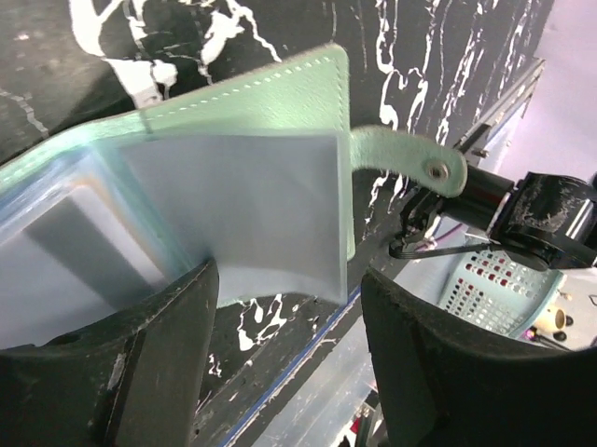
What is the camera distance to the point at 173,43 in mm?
107

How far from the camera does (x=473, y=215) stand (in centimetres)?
38.2

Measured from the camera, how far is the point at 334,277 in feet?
0.476

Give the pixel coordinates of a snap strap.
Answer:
[410,158]

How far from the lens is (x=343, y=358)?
1.394 ft

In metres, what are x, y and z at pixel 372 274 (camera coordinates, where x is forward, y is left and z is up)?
(0.128, -0.028, -0.017)

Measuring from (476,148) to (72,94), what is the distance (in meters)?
0.443

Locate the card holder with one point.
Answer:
(252, 185)

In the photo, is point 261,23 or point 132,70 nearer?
point 132,70

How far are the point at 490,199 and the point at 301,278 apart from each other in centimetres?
29.7

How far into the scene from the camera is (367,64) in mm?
190

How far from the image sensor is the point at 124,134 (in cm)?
10.3

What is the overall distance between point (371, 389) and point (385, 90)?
63.4 cm

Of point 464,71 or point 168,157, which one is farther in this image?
point 464,71

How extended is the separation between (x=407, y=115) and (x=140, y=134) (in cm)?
20.3

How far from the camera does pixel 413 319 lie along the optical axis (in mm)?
87

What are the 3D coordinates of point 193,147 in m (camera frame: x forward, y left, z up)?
(0.109, 0.029, 0.024)

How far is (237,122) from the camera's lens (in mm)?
106
